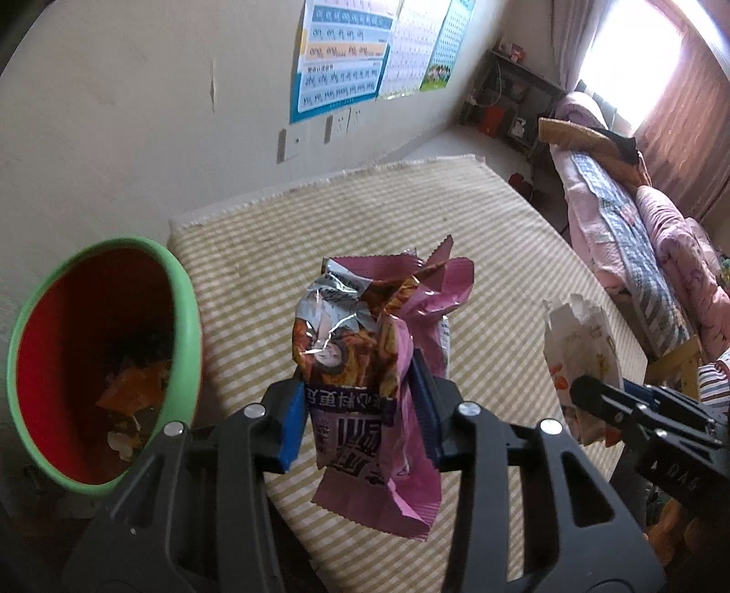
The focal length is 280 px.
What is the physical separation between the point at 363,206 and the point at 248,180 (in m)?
0.36

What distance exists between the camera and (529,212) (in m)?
0.42

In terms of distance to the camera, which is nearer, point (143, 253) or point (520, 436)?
point (520, 436)

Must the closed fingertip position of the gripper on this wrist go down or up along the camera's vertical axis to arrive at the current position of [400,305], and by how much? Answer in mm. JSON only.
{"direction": "up", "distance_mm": 28}

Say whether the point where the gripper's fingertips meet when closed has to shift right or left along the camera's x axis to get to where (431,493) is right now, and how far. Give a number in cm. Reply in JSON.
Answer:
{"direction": "right", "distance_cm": 2.9}

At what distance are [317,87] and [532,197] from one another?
4.465 feet

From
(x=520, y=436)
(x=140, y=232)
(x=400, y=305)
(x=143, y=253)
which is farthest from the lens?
(x=140, y=232)

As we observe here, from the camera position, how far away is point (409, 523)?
8.6cm

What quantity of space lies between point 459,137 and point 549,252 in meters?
1.75

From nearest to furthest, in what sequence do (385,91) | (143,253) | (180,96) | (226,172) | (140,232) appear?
1. (143,253)
2. (180,96)
3. (140,232)
4. (226,172)
5. (385,91)

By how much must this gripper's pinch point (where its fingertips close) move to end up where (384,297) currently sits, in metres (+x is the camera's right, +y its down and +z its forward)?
(0.009, -0.031, -0.012)

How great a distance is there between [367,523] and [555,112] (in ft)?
7.91

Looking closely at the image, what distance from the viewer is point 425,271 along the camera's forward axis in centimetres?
11.6

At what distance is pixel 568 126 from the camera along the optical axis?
0.96 metres

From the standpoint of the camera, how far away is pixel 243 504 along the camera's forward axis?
4.2 centimetres

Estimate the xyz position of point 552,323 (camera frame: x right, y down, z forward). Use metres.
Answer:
(0.106, 0.020, 0.132)

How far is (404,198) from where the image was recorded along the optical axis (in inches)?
13.64

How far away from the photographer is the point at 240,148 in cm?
45.7

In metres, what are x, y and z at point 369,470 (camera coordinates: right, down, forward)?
(0.002, 0.074, 0.096)

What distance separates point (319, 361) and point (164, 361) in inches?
11.86

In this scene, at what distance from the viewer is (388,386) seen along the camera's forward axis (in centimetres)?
9.5

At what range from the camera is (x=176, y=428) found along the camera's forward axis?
62mm

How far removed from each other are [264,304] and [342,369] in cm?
14.6

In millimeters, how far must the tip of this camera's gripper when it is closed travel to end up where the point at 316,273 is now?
139

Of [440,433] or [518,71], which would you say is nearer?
[440,433]

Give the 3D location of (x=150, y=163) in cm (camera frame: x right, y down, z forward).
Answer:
(-32.3, -18.8, 30.2)

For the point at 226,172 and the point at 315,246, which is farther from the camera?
the point at 226,172
